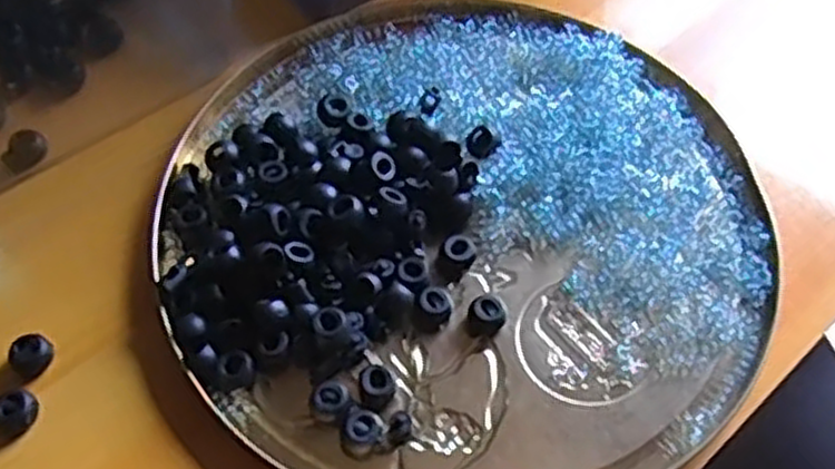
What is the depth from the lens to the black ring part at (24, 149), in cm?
43.6
